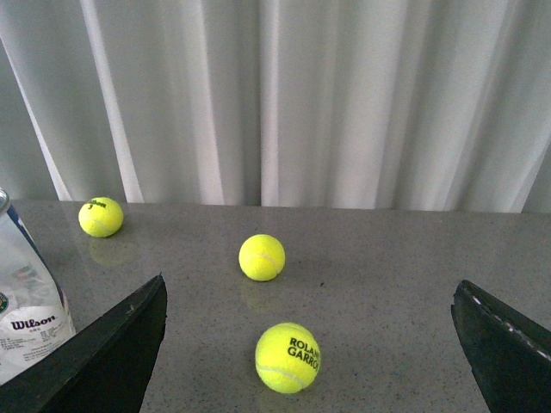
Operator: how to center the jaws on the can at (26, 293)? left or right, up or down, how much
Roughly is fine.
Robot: You'd go 21cm to the left and 13cm down.
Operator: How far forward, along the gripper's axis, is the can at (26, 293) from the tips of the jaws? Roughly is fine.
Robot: Approximately 13cm.
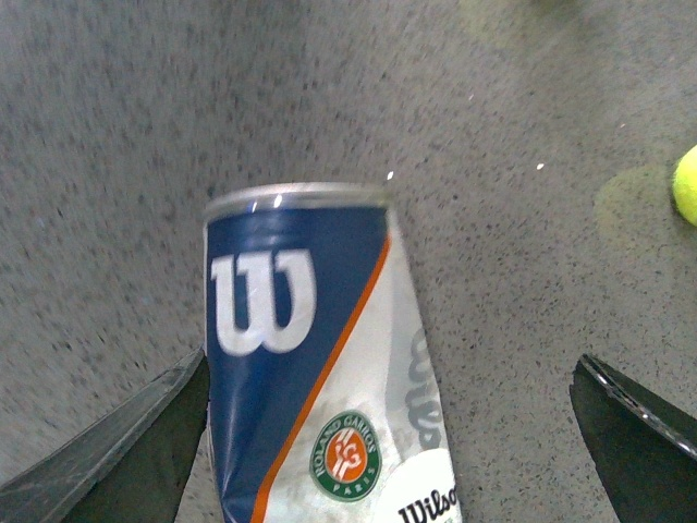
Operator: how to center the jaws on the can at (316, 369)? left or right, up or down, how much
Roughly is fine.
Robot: You'd go 2cm to the left and 2cm down.
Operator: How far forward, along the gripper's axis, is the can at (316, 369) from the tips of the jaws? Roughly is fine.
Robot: Approximately 2cm.
